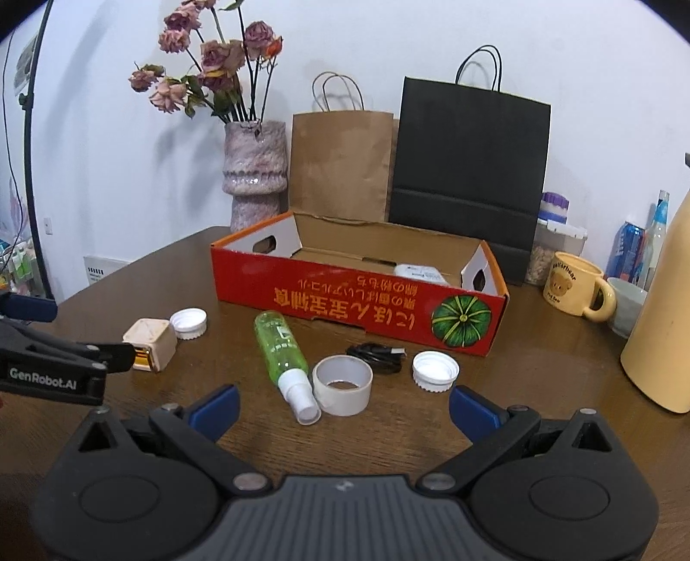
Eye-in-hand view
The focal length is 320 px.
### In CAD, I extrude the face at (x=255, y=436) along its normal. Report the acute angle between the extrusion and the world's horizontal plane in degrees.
90 degrees

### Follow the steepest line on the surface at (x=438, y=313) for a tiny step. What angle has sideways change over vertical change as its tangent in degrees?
2 degrees

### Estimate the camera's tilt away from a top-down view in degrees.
67 degrees

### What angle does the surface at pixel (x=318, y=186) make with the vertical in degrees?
5 degrees

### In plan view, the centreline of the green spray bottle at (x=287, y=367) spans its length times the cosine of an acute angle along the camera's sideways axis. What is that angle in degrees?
64 degrees

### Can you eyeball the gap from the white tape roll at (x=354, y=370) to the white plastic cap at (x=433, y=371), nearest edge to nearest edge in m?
0.04m

